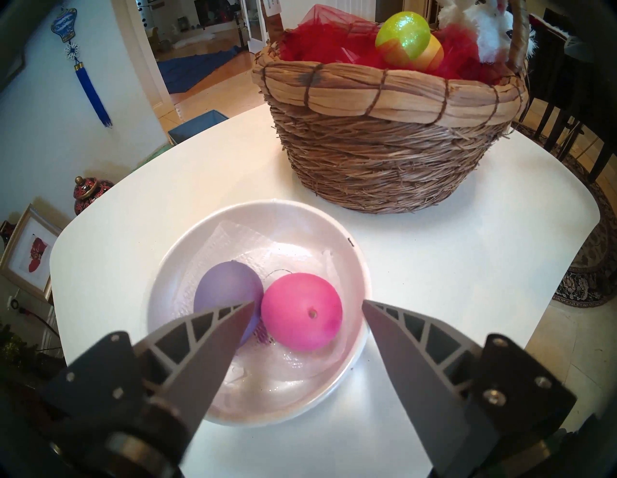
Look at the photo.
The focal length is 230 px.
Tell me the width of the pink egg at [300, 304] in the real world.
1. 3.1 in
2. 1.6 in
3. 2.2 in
2
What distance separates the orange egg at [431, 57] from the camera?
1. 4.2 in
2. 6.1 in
2
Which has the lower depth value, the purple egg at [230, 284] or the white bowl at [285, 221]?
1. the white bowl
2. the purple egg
2
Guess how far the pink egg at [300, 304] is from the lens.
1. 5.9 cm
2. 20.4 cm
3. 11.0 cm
3
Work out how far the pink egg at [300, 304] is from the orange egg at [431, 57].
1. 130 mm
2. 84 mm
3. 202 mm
3
